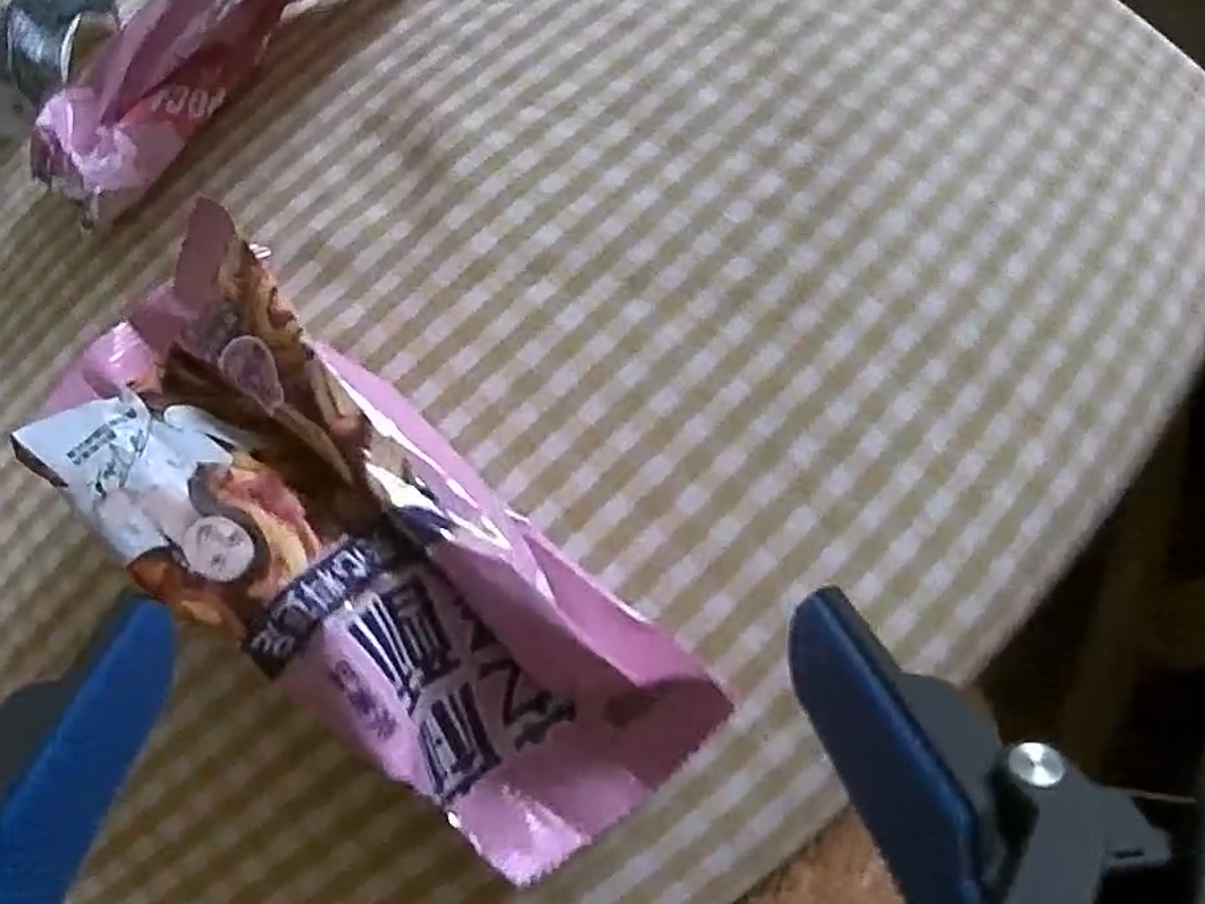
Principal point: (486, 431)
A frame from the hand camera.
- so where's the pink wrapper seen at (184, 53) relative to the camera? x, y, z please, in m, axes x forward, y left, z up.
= (0.224, 0.092, 0.098)
